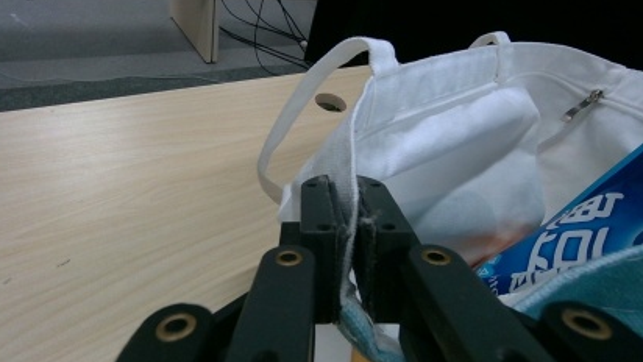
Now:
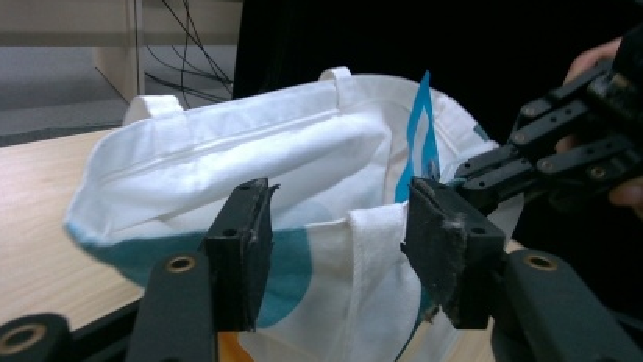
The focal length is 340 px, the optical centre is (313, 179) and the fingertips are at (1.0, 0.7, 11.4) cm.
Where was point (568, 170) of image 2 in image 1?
out of view
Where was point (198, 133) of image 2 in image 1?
[399, 100]
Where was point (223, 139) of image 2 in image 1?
[414, 110]
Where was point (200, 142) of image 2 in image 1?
[398, 113]
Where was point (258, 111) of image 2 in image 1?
[444, 76]
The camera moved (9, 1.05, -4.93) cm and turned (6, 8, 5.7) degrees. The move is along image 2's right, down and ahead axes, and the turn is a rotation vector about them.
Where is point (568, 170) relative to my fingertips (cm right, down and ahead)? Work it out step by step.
Match in image 1: out of view, so can't triangulate
Depth by eye ≈ 17.8 cm
Right of the camera ≈ 13.5 cm
Down from the camera ≈ -0.5 cm
From the fingertips = (right, down, depth) − fingertips = (13.5, -0.5, 17.8) − (1.0, 0.7, 11.4) = (12.5, -1.2, 6.4) cm
Between the fingers? no
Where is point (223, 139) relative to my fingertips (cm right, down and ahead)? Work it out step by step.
Match in image 1: (414, 110)
Lens distortion: small
Corrected for the turn = (414, 110) rotated by (-6, -8, -5.7) degrees = (358, 141)
Shift in x = 358 − 223 = 135 px
Pixels from centre = 358 − 313 = 45 px
Depth = (focal length × move right − pixels from centre × move ahead) / shift = (340 × 9 − 45 × (-4.93)) / 135 = (3060 − (-221.85)) / 135 = 3281.85 / 135 = 24.3 cm
Right of the camera = (x − centre x) × depth / focal length = (223 − 313) × 24.3 / 340 = -6.4 cm
Down from the camera = (y − centre y) × depth / focal length = (139 − 179) × 24.3 / 340 = -2.9 cm
From the fingertips = (right, down, depth) − fingertips = (-6.4, -2.9, 24.3) − (1.0, 0.7, 11.4) = (-7.4, -3.6, 12.9) cm
Between the fingers? no
